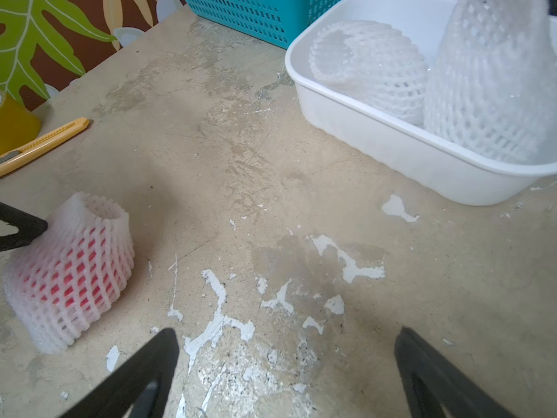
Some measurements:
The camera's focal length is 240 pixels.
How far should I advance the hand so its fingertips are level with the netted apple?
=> 7.5 cm
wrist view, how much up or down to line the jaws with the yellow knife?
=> Up 1.3 cm
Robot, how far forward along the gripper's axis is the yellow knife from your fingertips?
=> 26.8 cm
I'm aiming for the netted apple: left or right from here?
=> Left
